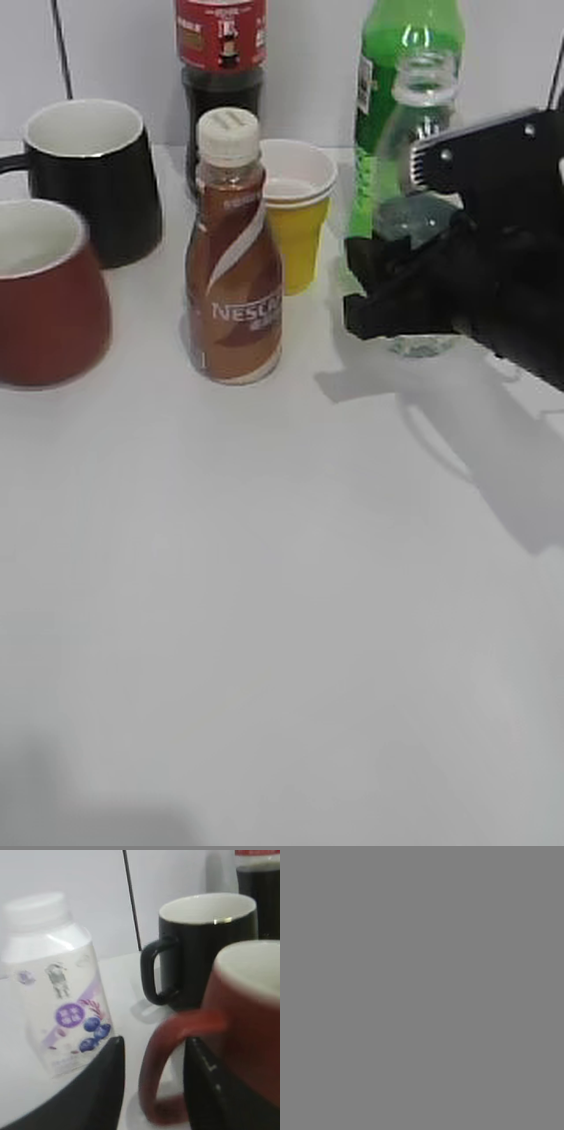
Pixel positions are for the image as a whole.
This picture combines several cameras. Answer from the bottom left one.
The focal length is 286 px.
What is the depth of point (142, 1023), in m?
0.256
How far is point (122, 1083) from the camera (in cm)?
11.0
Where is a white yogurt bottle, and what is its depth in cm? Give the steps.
Pixel: (53, 1008)
Endpoints: (21, 994), (98, 969)
Span in the image = √((98 - 21)² + (994 - 969)²) = 81 px
Physical span ≈ 5.1 cm
Distance = focal length × physical span / span in the image = 286 × 5.1 / 81 = 18.0 cm
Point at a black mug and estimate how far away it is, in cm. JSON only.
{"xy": [210, 949], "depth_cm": 21.7}
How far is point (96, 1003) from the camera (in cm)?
19.9
